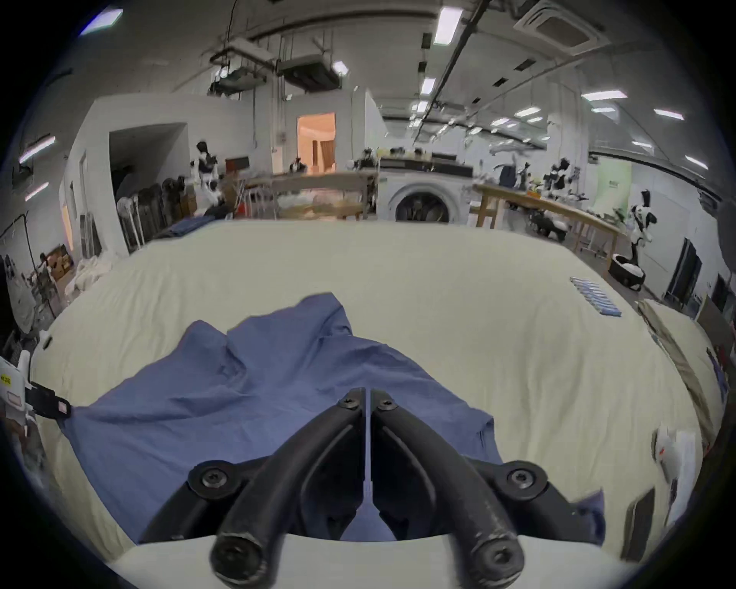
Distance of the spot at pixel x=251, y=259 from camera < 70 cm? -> yes
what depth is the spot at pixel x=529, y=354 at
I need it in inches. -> Approximately 9.8 in.
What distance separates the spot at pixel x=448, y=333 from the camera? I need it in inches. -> Maybe 11.2 in.
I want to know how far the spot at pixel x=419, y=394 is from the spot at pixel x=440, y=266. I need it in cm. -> Straight line: 28.5 cm.
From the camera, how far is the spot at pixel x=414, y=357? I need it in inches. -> Approximately 10.1 in.
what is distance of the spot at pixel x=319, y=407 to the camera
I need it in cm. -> Somewhere near 20.1 cm.
